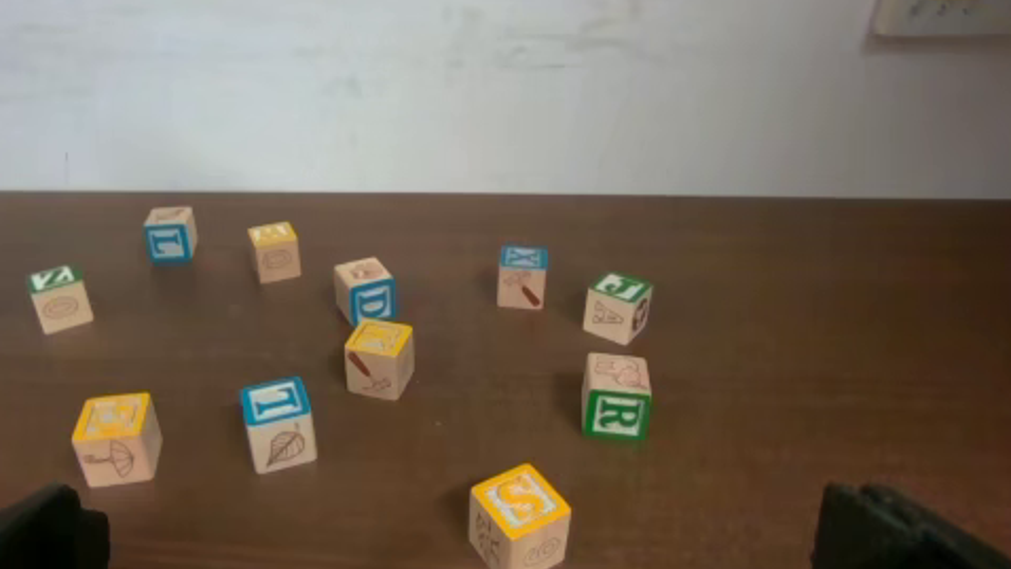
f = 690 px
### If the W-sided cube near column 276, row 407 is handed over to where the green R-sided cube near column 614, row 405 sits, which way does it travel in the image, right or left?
Right.

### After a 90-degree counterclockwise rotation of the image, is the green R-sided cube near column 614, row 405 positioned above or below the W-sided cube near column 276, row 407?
Above.

